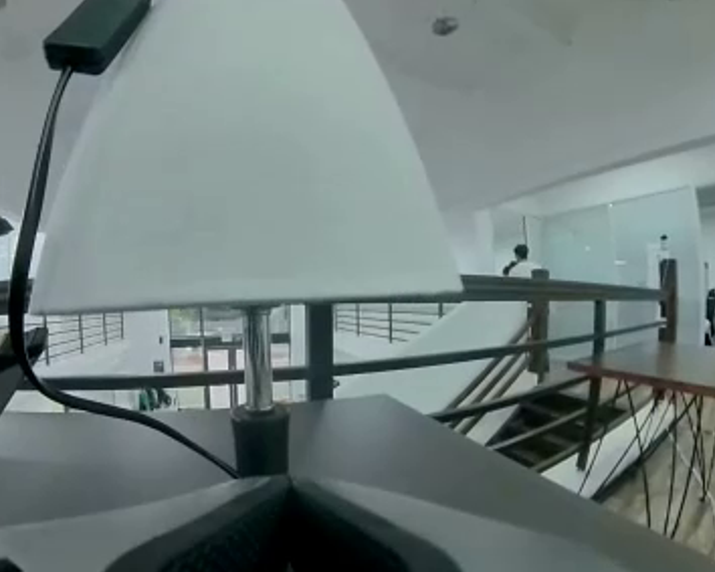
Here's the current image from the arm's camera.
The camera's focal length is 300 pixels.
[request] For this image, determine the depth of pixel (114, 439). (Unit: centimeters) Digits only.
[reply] 31.8
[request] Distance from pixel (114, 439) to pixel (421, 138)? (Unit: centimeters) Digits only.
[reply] 492.5
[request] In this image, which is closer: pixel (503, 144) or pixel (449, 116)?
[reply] pixel (503, 144)
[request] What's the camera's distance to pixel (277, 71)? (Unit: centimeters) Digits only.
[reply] 11.9
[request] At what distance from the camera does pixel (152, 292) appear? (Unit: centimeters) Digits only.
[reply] 8.0
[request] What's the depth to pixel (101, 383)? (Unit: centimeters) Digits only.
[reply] 48.2
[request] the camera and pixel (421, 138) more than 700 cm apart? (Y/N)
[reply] N
